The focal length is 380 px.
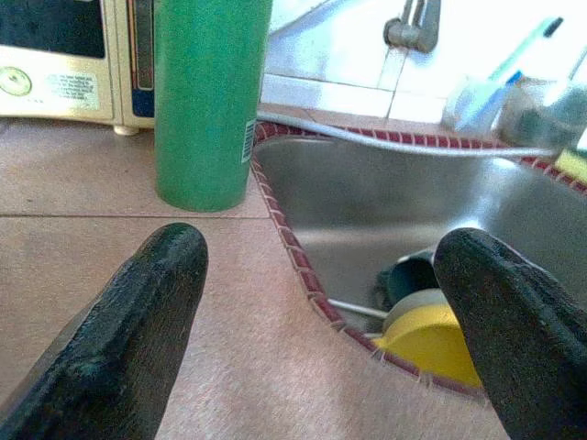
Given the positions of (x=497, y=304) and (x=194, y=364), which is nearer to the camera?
(x=497, y=304)

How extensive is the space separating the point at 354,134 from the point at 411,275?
166mm

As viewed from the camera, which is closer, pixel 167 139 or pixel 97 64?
pixel 167 139

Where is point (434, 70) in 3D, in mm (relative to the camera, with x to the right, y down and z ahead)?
(189, -200, 506)

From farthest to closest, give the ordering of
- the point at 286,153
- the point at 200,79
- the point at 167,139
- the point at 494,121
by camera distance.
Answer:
the point at 494,121 > the point at 286,153 > the point at 167,139 > the point at 200,79

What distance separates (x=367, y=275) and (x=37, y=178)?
13.57 inches

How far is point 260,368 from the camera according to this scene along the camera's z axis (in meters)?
0.143

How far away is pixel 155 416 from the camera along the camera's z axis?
0.071 meters

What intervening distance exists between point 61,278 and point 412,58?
0.475m

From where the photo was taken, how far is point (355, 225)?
491 millimetres

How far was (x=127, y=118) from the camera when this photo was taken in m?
0.255

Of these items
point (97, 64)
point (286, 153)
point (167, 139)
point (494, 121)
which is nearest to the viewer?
point (167, 139)

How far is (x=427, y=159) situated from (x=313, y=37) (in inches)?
8.02

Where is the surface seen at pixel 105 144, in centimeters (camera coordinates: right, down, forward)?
(-13.9, -5.3, 27.0)

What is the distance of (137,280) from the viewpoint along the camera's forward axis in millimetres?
70

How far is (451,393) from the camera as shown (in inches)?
5.89

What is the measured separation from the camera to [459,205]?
52.7 centimetres

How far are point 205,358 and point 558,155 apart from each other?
0.513m

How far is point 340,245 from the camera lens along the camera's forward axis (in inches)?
18.83

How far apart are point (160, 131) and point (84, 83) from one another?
0.075 metres

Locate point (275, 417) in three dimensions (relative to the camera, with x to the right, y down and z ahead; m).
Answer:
(-0.007, 0.070, 0.128)

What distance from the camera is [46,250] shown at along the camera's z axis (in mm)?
173

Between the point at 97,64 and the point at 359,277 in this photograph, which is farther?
the point at 359,277
